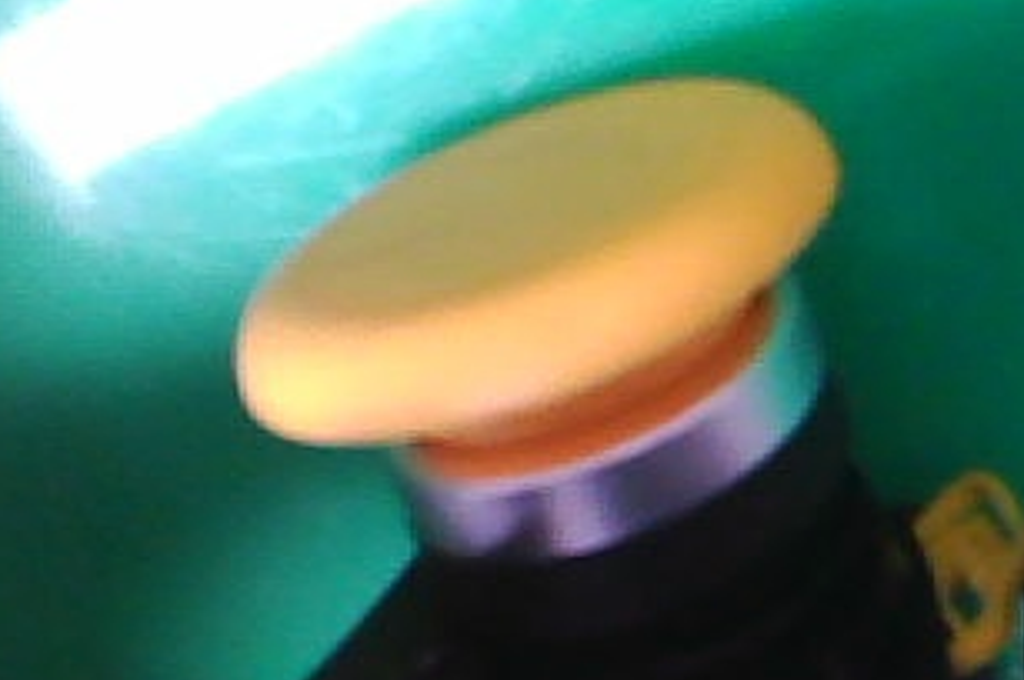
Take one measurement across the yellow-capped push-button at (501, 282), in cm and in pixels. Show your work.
True size ≈ 4.0 cm
Edges: (240, 386), (832, 151)
Size in the image = √((832 - 240)² + (386 - 151)²) = 637 px
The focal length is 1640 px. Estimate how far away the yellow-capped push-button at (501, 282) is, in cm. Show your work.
Depth = focal length · true size / size in the image = 1640 · 4.0 / 637 = 10.3 cm
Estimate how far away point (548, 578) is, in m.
0.10
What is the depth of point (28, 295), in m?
0.13
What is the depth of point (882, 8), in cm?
12.1
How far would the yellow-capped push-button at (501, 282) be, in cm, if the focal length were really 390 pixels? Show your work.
Depth = focal length · true size / size in the image = 390 · 4.0 / 637 = 2.4 cm
